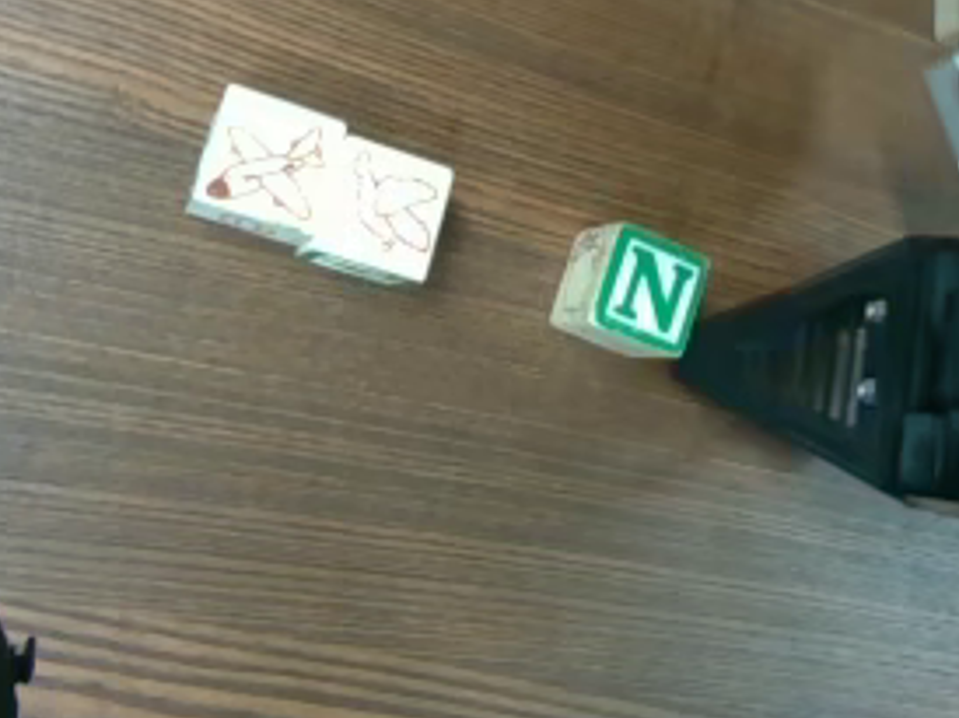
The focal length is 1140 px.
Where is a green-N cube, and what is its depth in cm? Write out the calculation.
Location: (635, 288)
Endpoints: (567, 269), (696, 312)
Apparent size = √((696 − 567)² + (312 − 269)²) = 136 px
Physical size ≈ 3.8 cm
Depth = focal length × physical size ÷ apparent size = 1140 × 3.8 ÷ 136 = 31.9 cm
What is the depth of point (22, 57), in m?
0.281
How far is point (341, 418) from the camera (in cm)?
30.4
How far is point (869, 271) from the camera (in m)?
0.289
